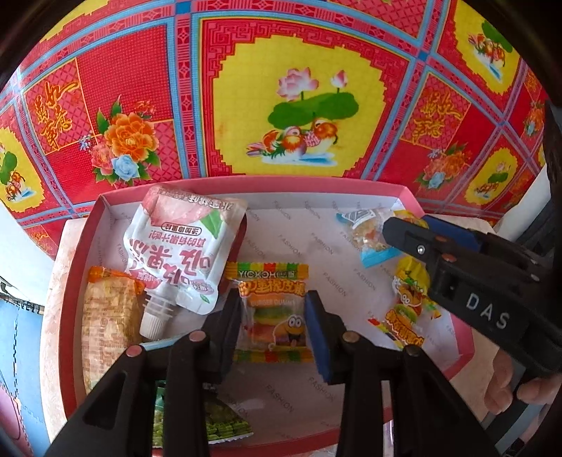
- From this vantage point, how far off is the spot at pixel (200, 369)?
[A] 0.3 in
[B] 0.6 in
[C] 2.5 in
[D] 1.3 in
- C
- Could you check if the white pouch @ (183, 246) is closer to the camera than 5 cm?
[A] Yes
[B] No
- B
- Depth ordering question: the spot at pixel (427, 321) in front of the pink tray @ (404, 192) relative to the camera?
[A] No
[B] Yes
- B
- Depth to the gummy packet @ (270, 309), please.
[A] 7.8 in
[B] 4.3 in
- B
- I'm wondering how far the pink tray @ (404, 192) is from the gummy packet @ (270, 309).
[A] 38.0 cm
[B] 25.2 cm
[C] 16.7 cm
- C
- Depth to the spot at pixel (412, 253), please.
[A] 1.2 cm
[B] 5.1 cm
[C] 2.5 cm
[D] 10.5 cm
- D
